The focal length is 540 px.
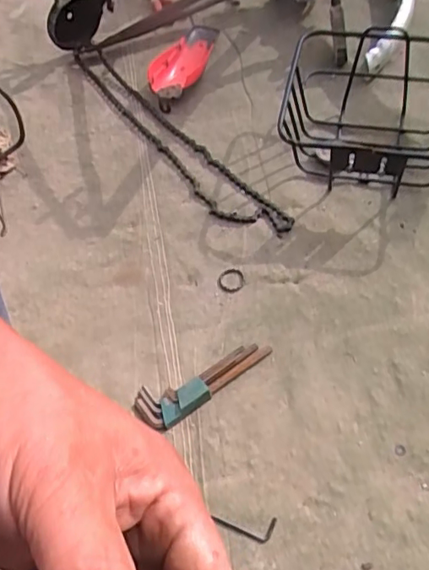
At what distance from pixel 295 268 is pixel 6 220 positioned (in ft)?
1.41

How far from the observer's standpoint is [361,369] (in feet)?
2.18

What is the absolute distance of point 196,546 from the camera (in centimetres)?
18.8

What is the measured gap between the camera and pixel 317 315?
700mm

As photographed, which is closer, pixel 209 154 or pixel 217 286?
pixel 217 286

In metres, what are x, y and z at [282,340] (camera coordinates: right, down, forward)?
(0.088, 0.071, 0.694)

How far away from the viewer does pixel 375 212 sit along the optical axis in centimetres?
76.8

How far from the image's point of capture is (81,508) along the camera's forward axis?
0.524 feet

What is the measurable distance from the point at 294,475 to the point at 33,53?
0.90 m

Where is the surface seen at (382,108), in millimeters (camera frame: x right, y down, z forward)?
(261, -274, 840)

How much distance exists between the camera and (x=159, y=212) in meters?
0.82

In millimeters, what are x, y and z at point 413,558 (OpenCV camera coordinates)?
(211, 291, 558)

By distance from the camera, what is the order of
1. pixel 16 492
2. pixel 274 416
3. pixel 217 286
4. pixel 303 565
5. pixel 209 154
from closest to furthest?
1. pixel 16 492
2. pixel 303 565
3. pixel 274 416
4. pixel 217 286
5. pixel 209 154

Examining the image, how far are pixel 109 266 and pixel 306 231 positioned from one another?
28.5cm

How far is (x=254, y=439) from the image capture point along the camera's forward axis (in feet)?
2.12

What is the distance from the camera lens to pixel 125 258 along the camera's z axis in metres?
0.79

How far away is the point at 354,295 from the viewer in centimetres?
71.2

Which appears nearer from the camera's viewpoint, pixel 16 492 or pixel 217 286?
pixel 16 492

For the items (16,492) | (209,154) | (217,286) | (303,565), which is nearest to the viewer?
(16,492)

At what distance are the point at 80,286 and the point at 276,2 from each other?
24.30 inches

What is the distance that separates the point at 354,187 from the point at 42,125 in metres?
0.53

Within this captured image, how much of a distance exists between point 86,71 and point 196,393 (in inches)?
24.65

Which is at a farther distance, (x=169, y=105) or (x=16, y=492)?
(x=169, y=105)
